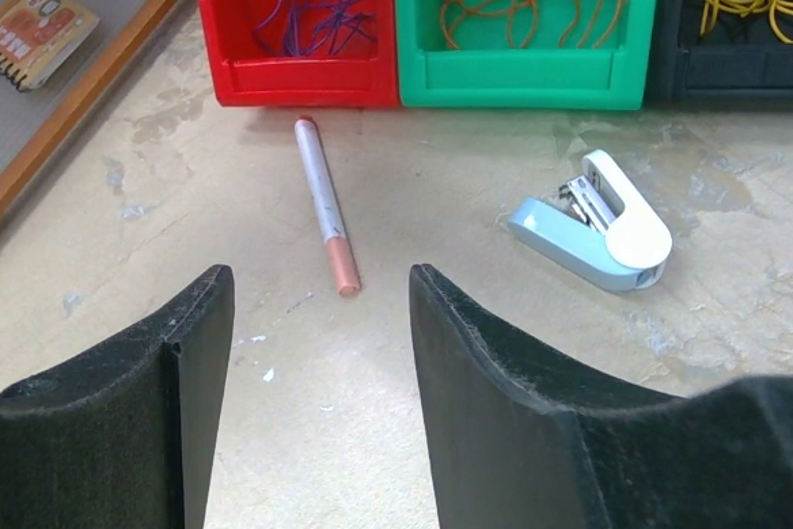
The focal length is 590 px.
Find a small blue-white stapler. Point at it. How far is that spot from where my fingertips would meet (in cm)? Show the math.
Where the fingertips would meet: pixel (319, 275), depth: about 15.0 cm
Small blue-white stapler: pixel (604, 238), depth: about 26.0 cm
Forward = object depth - fingertip depth = 26.0 - 15.0 = 11.0 cm
Right of the fingertips: about 12.5 cm
Down from the fingertips: about -0.5 cm
Distance = sqrt(forward^2 + right^2 + down^2) = sqrt(11.0^2 + 12.5^2 + (-0.5)^2) = 16.7 cm
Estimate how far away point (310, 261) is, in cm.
33.4
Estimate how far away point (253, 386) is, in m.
0.310
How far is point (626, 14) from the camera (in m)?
0.274
